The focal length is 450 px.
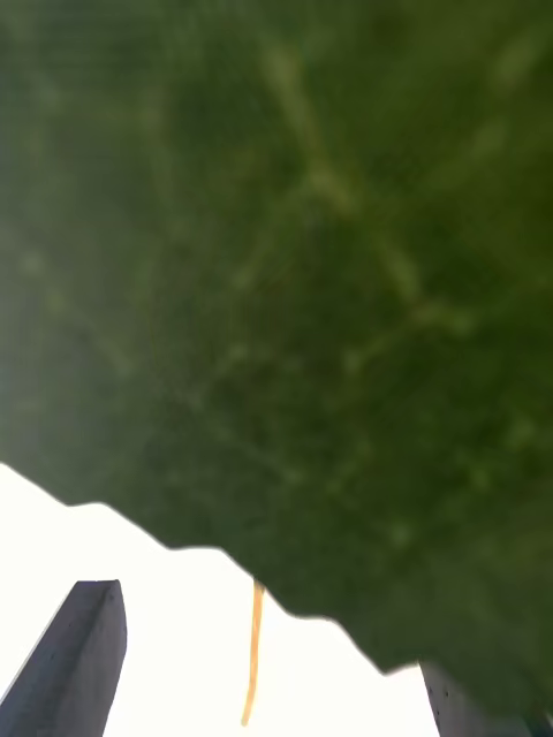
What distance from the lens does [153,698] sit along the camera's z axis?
255mm

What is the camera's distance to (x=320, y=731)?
0.300 metres

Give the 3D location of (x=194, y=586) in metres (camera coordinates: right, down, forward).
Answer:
(-0.058, 0.160, 0.328)

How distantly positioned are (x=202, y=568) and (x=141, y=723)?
11.1 centimetres

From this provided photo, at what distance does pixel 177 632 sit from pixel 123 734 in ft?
0.209

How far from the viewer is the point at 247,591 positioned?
354 millimetres

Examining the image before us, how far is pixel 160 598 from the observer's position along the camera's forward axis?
0.306 meters

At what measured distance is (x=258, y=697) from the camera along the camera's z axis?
293 millimetres

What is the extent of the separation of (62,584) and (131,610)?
46mm

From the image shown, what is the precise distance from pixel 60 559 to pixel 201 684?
4.63 inches

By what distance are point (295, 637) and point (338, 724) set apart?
0.061 meters

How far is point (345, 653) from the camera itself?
0.364 meters

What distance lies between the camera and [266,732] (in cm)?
27.8

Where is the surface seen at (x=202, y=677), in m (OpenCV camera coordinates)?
(-0.045, 0.194, 0.281)

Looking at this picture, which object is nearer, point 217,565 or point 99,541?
point 99,541

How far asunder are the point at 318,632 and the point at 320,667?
2.7 centimetres

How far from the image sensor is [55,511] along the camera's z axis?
0.308 metres

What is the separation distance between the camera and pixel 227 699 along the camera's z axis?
0.917 feet

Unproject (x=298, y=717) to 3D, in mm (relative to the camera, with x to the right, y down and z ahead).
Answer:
(17, 234, 298)
